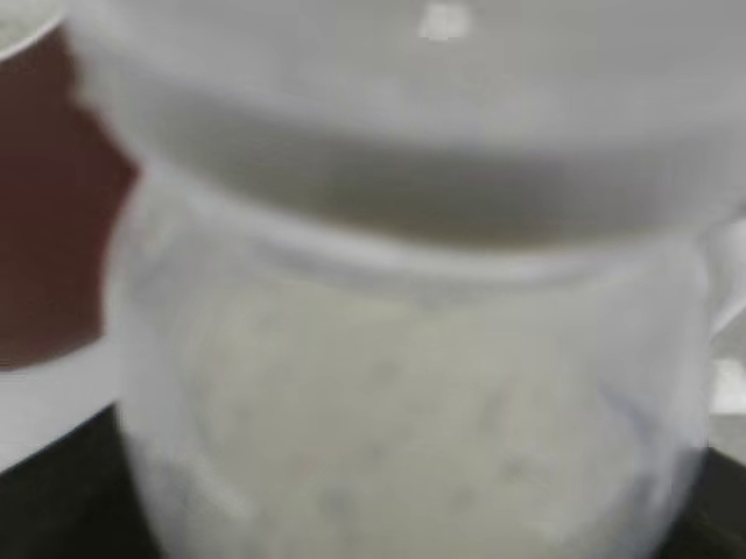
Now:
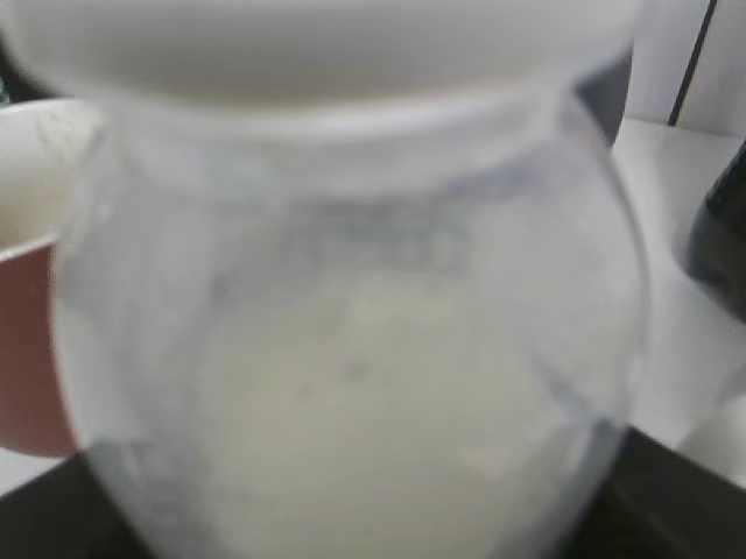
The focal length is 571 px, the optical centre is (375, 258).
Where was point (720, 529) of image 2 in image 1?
on the gripper
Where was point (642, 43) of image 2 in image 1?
out of view
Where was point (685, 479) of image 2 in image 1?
on the gripper
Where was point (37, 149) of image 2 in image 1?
out of view
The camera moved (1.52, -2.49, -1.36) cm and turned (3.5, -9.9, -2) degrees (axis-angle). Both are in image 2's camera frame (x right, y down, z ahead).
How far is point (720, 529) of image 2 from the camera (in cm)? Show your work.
Match in image 1: it moves with the camera, so can't triangulate
Depth by eye ≈ 6.0 cm
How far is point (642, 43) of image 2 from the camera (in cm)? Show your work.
Match in image 1: out of view, so can't triangulate
Depth by eye ≈ 30.0 cm
